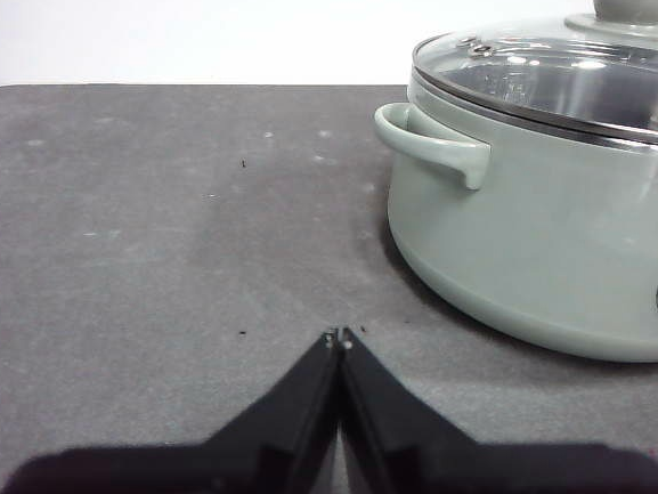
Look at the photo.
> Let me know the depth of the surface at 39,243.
Approximately 374 millimetres.
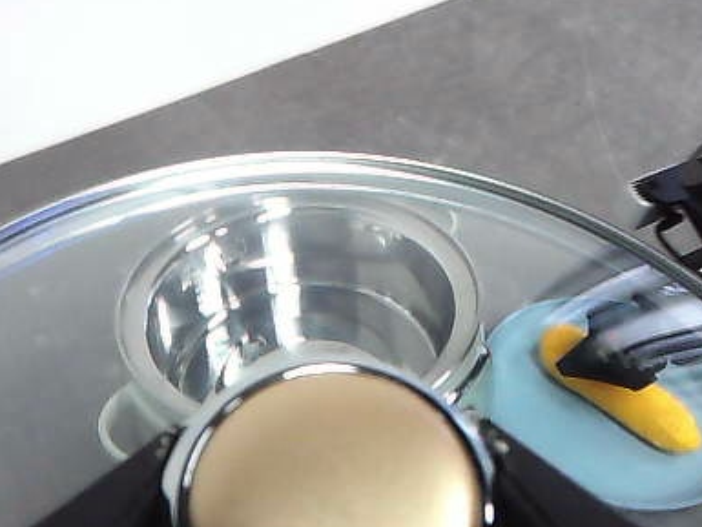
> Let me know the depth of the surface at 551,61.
Approximately 970 millimetres.
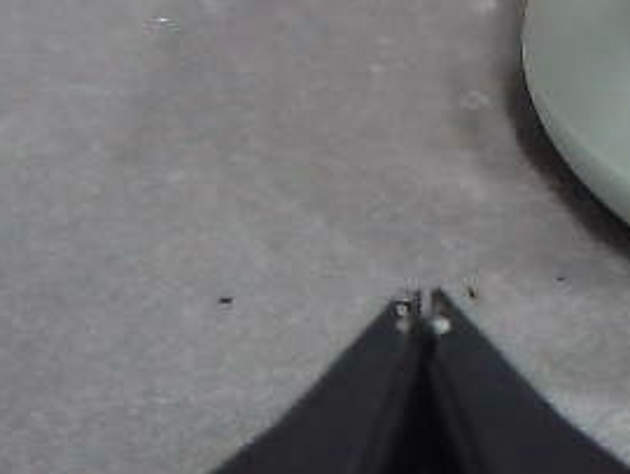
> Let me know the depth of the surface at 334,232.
Approximately 336 millimetres.
